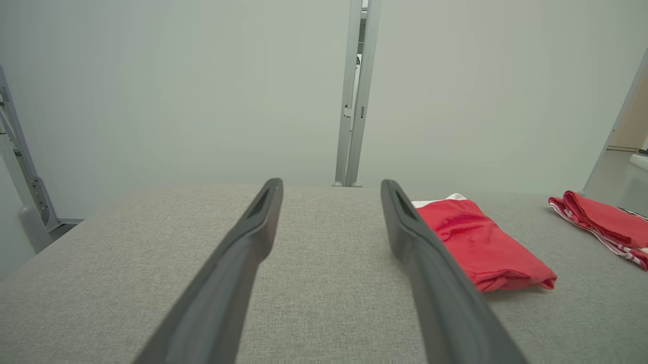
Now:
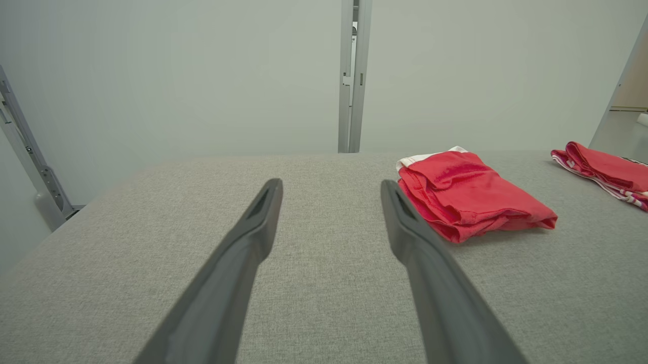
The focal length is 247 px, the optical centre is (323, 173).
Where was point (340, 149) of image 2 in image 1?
[337, 178]
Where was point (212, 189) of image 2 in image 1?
[203, 222]
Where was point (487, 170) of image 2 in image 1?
[486, 220]
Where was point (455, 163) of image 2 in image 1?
[454, 213]
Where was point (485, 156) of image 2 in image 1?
[482, 202]
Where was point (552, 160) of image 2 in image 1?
[549, 207]
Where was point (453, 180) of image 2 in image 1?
[452, 231]
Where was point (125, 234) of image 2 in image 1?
[106, 270]
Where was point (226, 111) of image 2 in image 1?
[225, 135]
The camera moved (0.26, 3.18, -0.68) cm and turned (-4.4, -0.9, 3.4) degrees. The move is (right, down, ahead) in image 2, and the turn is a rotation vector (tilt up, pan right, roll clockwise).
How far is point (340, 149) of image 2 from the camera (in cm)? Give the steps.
Match in image 1: (337, 178)
Lens distortion: small
Without the rotation = (337, 178) rotated by (4.4, 0.9, -3.4) degrees = (341, 158)
Disparity in y = 158 - 149 = 9 px, too small to triangulate
Depth ≈ 86.2 cm
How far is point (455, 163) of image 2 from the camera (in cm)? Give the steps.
Match in image 1: (454, 213)
Lens distortion: small
Without the rotation = (454, 213) rotated by (4.4, 0.9, -3.4) degrees = (459, 186)
Disparity in y = 186 - 163 = 23 px
Pixels from centre = 186 - 173 = 13 px
Depth = (focal length × move down - pixels from centre × move ahead) / disparity = (247 × 3.18 - 13 × (-0.68)) / 23 = (785.46 - (-8.84)) / 23 = 794.3 / 23 = 34.5 cm
